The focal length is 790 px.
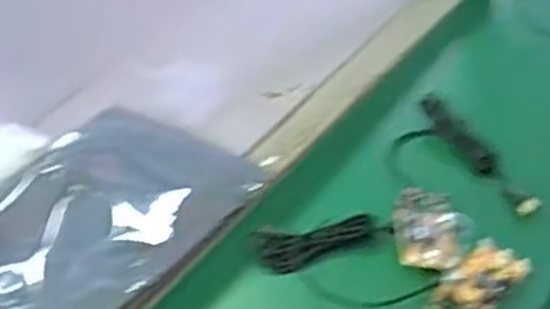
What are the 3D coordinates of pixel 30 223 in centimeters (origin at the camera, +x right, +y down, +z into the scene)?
(-21.1, 6.1, 70.5)

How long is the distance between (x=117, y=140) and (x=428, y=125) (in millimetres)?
300

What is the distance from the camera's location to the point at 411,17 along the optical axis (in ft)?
2.982

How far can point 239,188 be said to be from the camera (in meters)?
0.732

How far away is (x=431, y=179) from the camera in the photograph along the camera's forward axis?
0.716m

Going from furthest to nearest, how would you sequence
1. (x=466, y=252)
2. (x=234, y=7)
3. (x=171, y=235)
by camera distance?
(x=234, y=7), (x=171, y=235), (x=466, y=252)

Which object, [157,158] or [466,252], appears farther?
[157,158]

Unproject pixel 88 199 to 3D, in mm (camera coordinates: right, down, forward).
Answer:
(-167, 42, 728)

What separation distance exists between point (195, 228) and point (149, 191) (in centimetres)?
6.1

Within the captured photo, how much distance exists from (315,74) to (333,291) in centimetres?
30.4

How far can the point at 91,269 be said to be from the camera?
0.682 m

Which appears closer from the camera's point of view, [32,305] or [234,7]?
[32,305]

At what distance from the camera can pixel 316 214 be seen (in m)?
0.689

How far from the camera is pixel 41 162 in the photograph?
74.4 cm

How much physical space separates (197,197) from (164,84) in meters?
0.220

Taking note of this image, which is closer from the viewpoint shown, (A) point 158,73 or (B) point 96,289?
(B) point 96,289

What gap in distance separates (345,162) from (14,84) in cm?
41.3

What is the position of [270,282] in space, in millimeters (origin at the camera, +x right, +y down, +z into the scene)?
(-4, 106, 649)

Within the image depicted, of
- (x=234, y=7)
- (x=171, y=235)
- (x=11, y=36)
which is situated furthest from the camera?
(x=234, y=7)

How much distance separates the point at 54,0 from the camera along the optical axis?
93.6 centimetres

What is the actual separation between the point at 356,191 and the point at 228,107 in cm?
18.8

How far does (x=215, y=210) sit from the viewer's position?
719mm

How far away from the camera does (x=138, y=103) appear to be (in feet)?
2.904
